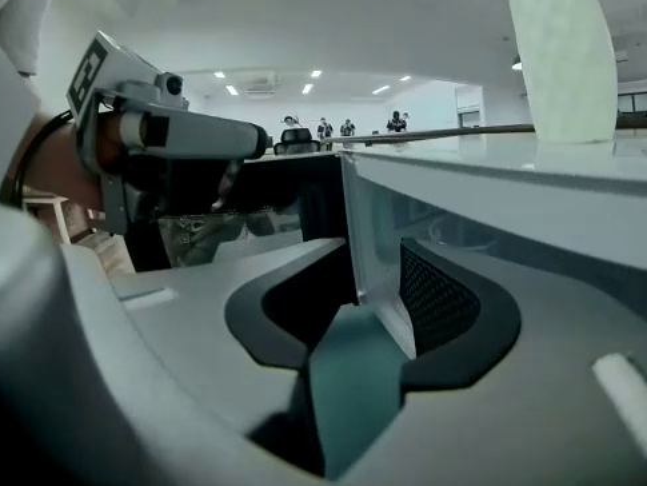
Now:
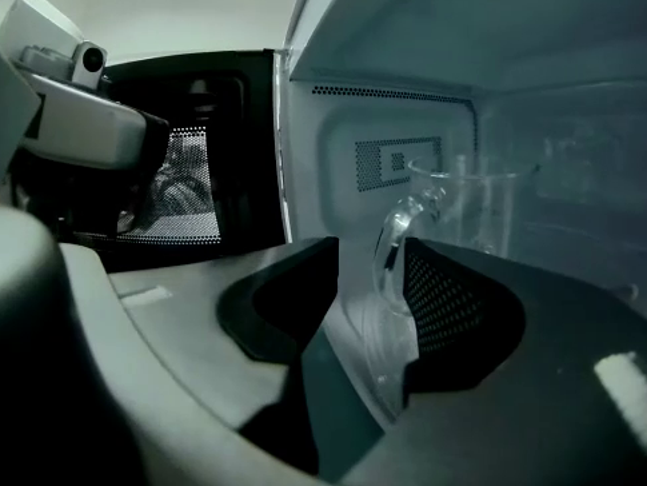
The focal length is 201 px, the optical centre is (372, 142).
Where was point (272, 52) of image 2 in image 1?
[341, 157]
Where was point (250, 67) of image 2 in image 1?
[327, 168]
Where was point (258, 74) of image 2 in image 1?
[333, 172]
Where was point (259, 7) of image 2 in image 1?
[273, 23]
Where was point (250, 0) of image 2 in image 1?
[264, 17]
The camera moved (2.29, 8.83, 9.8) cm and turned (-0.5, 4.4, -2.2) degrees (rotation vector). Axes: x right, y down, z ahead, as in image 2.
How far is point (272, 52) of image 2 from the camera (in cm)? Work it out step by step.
In image 1: (341, 157)
Lens distortion: too large to triangulate
Depth by eye ≈ 14.8 cm
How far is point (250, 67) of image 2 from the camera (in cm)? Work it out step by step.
In image 1: (327, 168)
Lens distortion: too large to triangulate
Depth by eye ≈ 14.3 cm
